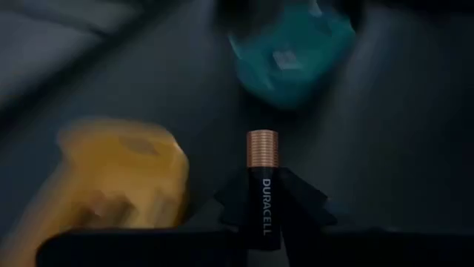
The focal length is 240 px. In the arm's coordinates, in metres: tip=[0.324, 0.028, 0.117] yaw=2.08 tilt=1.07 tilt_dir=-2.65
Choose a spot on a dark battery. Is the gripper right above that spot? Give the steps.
Dark battery: pixel (264, 174)
Where the gripper would land: (260, 177)
Gap right in the image ≈ 0.000 m
Gap up in the image ≈ -0.004 m
Image right, in the arm's axes = (cos(yaw), sin(yaw)) = (cos(2.08), sin(2.08)) = (-0.487, 0.873)
Image up, in the arm's axes = (-sin(yaw), cos(yaw)) = (-0.873, -0.487)
Move = gap right * image right + gap up * image up = 0.000 * (-0.487, 0.873) + (-0.004) * (-0.873, -0.487) = (0.003, 0.002) m
Target = tip + move = (0.324, 0.028) + (0.003, 0.002) = (0.327, 0.030) m
Distance to move = sqrt(0.003^2 + 0.002^2) = 0.004 m
Lined up (within 0.02 m)? 0.004 < 0.02, so yes
